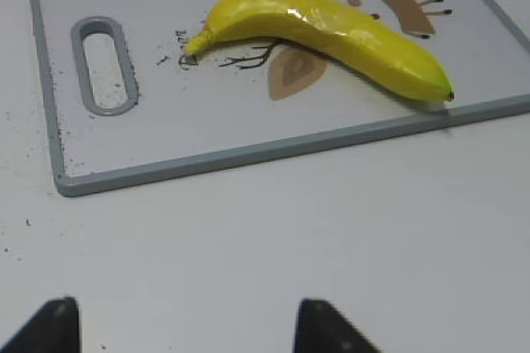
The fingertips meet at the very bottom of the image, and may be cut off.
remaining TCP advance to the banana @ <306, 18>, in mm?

355mm

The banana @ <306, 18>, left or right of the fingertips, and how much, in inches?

3.4in to the right

